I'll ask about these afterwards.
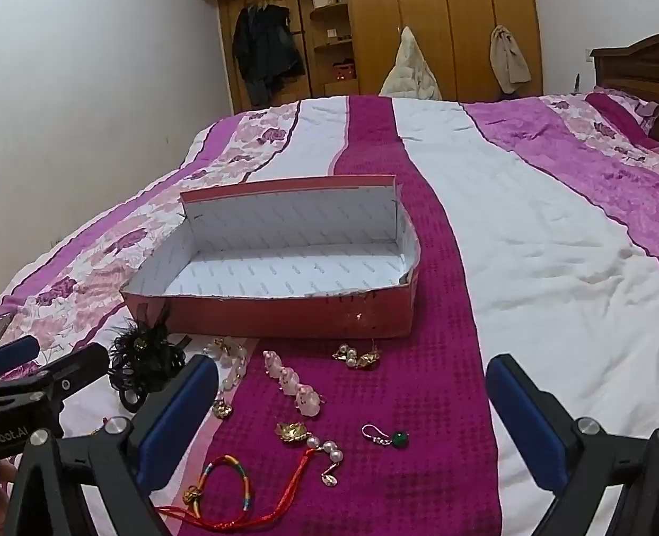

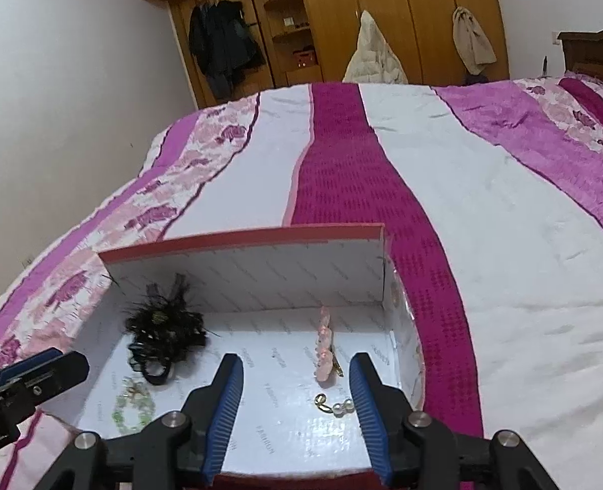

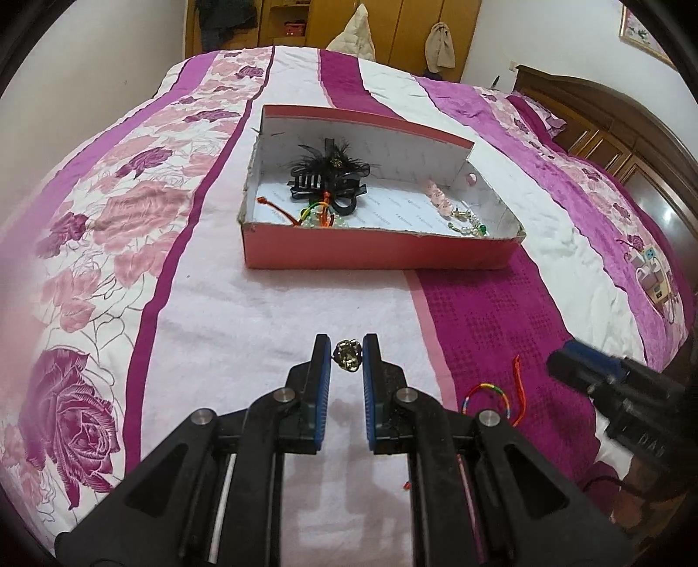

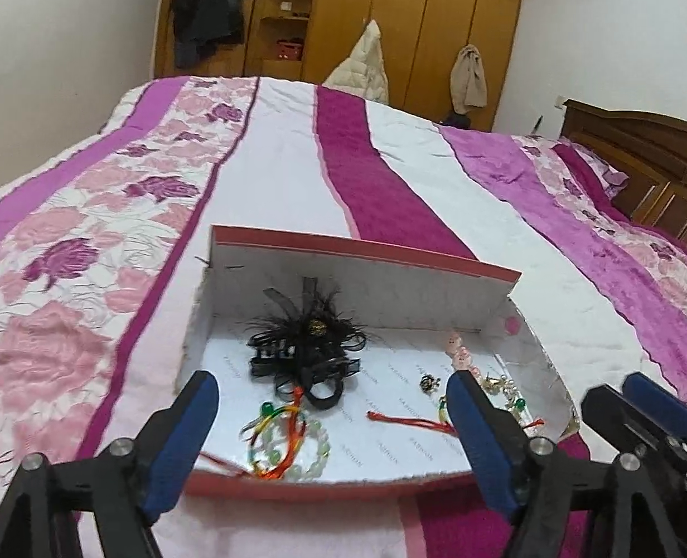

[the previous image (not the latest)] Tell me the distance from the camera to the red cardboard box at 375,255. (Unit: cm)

~21.0 centimeters

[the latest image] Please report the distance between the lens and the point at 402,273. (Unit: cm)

~28.1 centimeters

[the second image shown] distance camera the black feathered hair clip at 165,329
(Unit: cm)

~23.3 centimeters

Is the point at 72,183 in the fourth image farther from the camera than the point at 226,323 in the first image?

Yes

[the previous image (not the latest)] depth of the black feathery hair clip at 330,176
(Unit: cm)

~25.5 centimeters

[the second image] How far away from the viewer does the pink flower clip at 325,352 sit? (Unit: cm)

~21.3 centimeters

